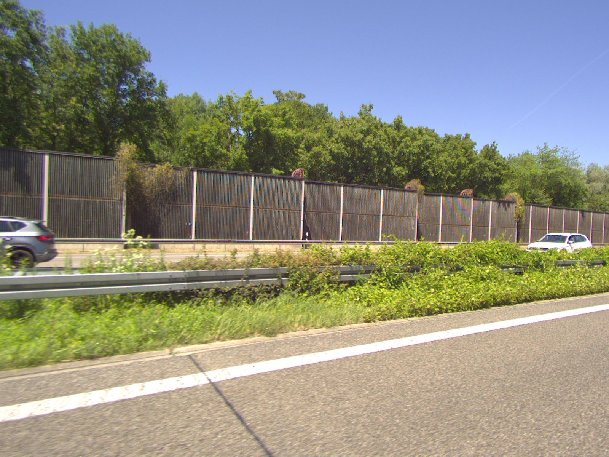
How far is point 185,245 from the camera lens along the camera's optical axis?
2602cm

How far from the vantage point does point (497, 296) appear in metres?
8.12

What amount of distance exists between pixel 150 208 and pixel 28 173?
658 cm

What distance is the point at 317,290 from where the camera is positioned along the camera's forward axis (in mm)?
7007

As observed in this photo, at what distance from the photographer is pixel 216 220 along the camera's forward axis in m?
26.9

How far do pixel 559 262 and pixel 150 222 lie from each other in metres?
23.0

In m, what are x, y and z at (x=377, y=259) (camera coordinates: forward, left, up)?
(8.10, -1.60, -0.66)

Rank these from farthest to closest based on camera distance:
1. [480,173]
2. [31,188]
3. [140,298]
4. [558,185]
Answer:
[558,185], [480,173], [31,188], [140,298]

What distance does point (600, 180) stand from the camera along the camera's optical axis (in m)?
72.6

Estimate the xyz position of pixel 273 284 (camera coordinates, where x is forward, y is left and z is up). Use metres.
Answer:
(7.00, 0.57, -1.00)

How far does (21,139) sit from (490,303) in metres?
26.4

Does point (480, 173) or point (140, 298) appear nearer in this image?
point (140, 298)

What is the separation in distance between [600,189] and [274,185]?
216 feet

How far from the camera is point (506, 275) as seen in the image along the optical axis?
30.6 feet

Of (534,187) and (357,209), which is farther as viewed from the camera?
(534,187)

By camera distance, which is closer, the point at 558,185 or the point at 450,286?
the point at 450,286

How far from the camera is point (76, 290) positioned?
550 cm

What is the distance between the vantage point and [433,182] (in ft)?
134

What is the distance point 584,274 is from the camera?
10.8 meters

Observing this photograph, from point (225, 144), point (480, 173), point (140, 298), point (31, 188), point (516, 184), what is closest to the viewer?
point (140, 298)

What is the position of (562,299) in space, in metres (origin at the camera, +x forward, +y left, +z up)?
(8.46, -6.04, -1.59)

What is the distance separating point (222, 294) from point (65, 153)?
20.5 m

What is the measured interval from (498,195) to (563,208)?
8592 millimetres
